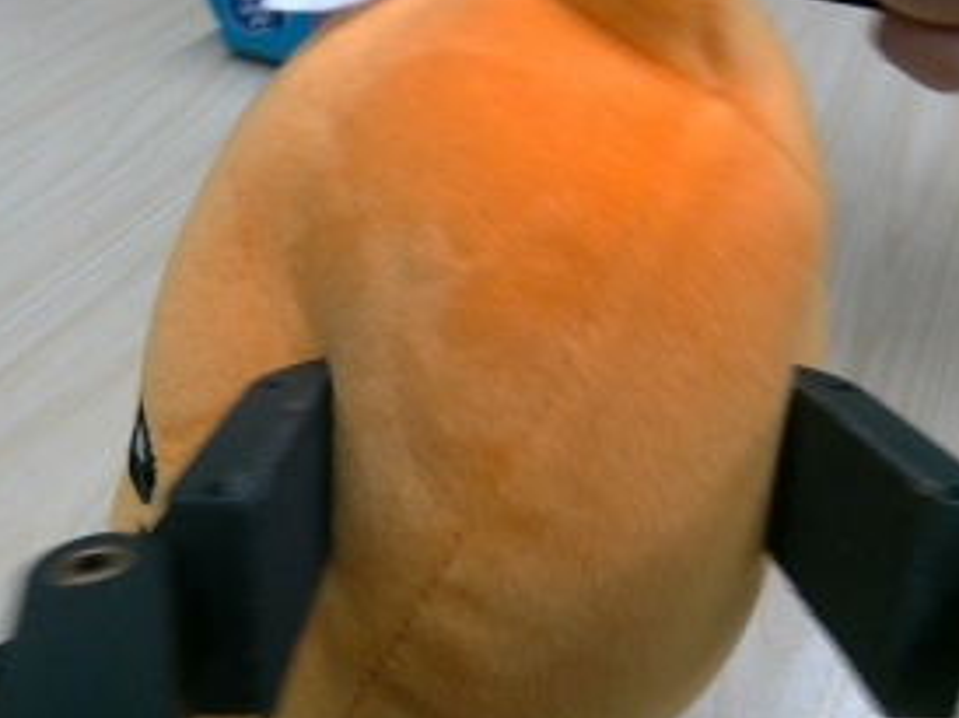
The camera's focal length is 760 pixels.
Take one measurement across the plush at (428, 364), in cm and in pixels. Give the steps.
True size ≈ 7.5 cm
Endpoints: (145, 364), (789, 364)
Apparent size = 789 − 145 = 644 px
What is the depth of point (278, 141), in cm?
8.9
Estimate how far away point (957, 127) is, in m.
0.30
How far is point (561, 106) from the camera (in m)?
0.08
